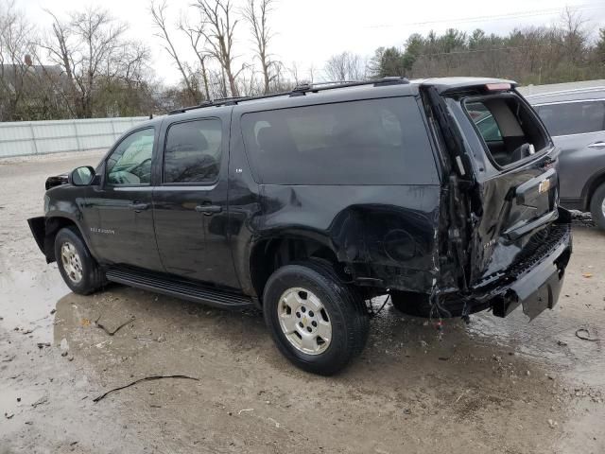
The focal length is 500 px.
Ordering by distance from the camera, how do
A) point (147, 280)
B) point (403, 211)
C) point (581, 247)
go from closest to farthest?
1. point (403, 211)
2. point (147, 280)
3. point (581, 247)

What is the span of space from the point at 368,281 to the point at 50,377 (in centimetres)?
264

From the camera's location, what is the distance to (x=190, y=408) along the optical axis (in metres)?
3.31

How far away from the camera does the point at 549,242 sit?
144 inches

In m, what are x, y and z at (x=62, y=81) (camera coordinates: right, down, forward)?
(-20.22, -12.24, 42.03)

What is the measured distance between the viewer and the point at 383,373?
11.6 feet

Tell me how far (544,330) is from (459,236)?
1767mm

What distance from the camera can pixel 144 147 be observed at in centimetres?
459

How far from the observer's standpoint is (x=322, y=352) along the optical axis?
3.43 metres

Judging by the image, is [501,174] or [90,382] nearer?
[501,174]

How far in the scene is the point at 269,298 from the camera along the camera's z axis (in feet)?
11.8

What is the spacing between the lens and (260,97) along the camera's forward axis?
388cm

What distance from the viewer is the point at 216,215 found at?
150 inches

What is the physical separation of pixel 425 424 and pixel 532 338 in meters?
1.42

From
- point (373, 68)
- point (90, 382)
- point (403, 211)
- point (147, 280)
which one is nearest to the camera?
point (403, 211)

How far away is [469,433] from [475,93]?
2087 millimetres

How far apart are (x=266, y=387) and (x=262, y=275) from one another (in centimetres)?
82

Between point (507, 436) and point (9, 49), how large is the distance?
47.4 m

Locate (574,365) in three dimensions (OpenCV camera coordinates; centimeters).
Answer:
(186, 95, 342)

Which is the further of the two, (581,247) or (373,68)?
(373,68)

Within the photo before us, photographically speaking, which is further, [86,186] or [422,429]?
[86,186]

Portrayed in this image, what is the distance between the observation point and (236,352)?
4039mm

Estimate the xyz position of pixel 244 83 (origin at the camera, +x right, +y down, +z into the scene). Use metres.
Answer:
(-5.31, -13.09, 45.53)
